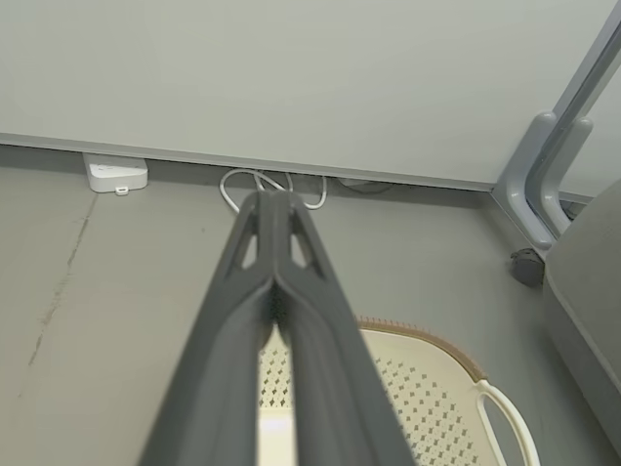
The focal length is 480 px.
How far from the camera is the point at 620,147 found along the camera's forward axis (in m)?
0.906

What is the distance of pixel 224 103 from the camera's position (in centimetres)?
71.3

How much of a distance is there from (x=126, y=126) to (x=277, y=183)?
0.286 meters

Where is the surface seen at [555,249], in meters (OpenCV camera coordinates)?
(0.346, 0.022, 0.697)

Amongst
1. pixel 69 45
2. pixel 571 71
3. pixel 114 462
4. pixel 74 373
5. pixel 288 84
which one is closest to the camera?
pixel 114 462

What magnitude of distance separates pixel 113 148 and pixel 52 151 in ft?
0.492

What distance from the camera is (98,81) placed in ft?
2.152

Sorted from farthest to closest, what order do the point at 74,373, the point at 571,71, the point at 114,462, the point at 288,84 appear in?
the point at 571,71 > the point at 288,84 > the point at 74,373 > the point at 114,462

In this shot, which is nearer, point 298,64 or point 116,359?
point 116,359

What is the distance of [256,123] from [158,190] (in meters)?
0.205

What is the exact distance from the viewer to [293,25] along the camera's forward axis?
64.4 cm

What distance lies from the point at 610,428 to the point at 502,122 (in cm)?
47.7

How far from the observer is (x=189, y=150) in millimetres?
763

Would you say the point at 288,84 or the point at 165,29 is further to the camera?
the point at 288,84

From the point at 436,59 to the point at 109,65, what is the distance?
48.6 centimetres

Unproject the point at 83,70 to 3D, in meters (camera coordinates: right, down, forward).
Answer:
(-0.323, -0.230, 0.642)

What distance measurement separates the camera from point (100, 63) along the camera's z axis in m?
0.638

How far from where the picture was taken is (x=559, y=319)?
0.670m

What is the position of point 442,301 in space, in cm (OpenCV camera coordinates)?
(20.7, 10.4, 77.8)

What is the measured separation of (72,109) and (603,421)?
0.817m

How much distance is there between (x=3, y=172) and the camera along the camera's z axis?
737 mm

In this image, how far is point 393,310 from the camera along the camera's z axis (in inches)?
29.10

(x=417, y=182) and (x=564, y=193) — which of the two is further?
(x=564, y=193)
